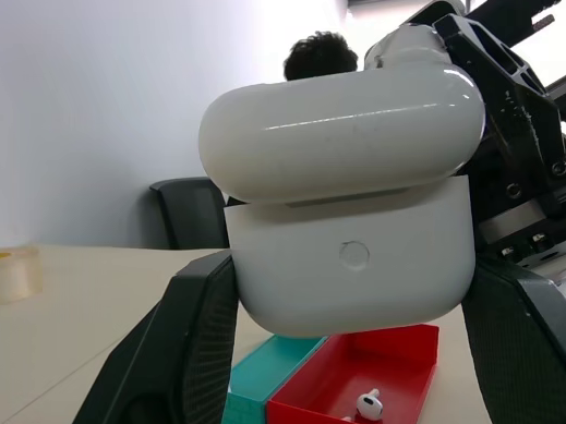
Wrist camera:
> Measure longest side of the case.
Roughly 1.9 inches.
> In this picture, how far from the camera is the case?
Roughly 3.3 inches.
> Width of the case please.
Best guess: 1.1 inches.
